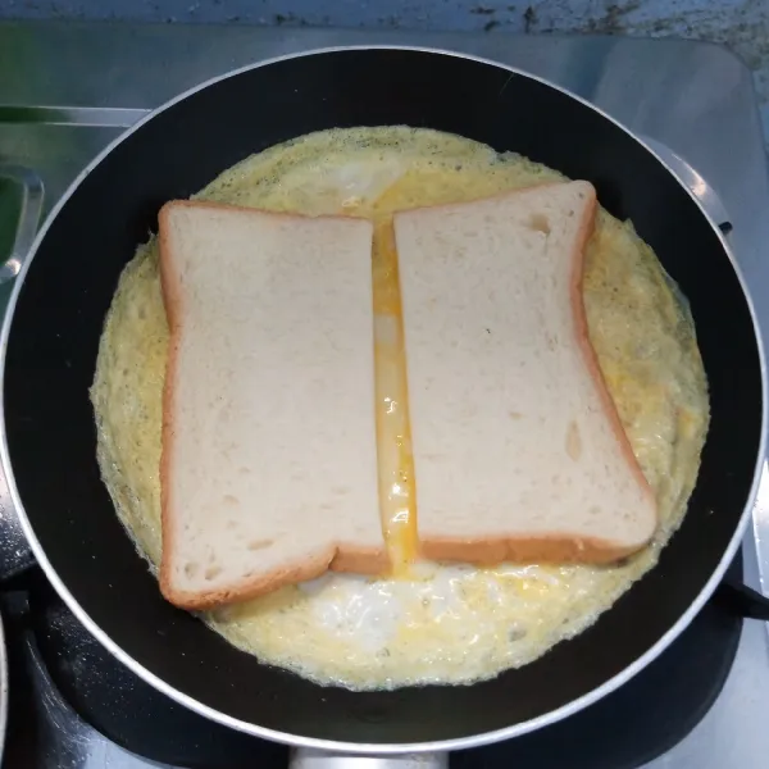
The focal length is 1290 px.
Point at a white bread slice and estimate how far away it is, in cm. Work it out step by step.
Location: (267, 401)
Edges: (259, 594), (267, 213)
Size in pixels = √((267 − 259)² + (594 − 213)²) = 381 px
Physical size ≈ 12.4 cm
Depth = focal length × physical size ÷ size in pixels = 1290 × 12.4 ÷ 381 = 42.0 cm
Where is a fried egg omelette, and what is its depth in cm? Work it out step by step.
Location: (414, 594)
Edges: (224, 173), (573, 635)
Size in pixels = √((573 − 224)² + (635 − 173)²) = 579 px
Physical size ≈ 19.2 cm
Depth = focal length × physical size ÷ size in pixels = 1290 × 19.2 ÷ 579 = 42.8 cm
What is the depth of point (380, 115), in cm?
46.6
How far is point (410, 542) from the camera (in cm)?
41.5
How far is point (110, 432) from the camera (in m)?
0.423
